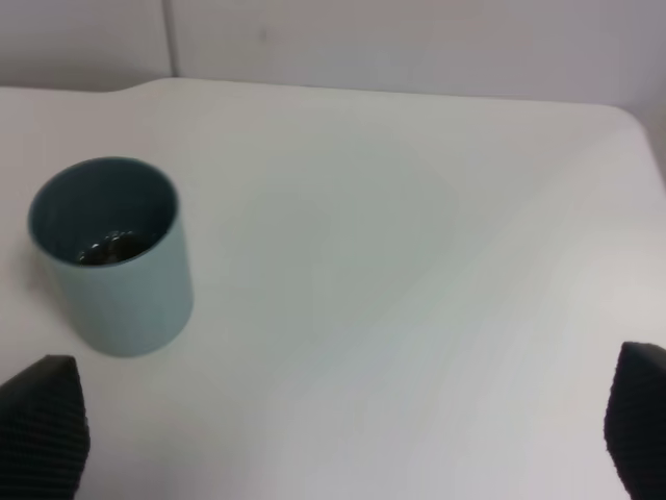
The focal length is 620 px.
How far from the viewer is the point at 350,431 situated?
13.52 inches

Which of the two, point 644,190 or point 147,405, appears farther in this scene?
point 644,190

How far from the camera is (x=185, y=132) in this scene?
0.49 meters

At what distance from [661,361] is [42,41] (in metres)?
0.51

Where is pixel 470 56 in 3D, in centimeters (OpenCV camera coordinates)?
(11.0, -15.5, 49.7)

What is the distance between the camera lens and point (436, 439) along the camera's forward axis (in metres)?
0.34

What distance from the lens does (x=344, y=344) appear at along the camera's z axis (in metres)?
0.38

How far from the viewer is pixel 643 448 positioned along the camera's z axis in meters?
0.11

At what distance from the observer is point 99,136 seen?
1.575ft

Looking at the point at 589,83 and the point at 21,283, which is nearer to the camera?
the point at 21,283

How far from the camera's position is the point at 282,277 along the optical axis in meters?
0.41

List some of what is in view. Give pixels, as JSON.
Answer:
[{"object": "teal tumbler", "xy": [116, 260]}]

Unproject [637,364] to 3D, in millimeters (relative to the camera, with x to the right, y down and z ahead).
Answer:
(54, 19, 112)

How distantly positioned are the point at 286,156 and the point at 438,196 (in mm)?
118

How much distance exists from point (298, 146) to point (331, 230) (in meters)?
0.09

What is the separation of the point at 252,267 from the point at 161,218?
91 mm

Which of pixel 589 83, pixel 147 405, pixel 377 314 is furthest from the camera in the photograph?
pixel 589 83

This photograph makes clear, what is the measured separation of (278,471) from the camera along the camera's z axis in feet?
1.08
